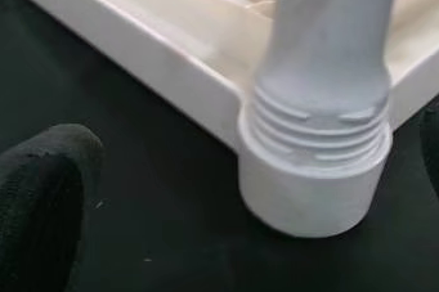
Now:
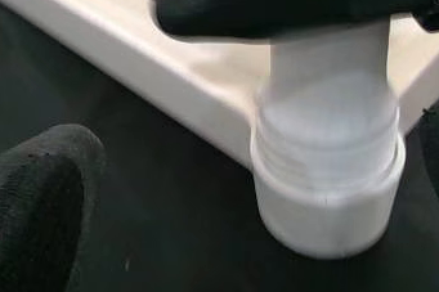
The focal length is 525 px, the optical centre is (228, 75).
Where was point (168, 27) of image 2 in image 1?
moved
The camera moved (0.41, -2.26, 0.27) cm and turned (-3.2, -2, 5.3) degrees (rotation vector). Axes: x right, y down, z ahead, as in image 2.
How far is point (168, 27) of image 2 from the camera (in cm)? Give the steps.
Match in image 1: it moved, so can't triangulate
Depth by eye: about 11.7 cm
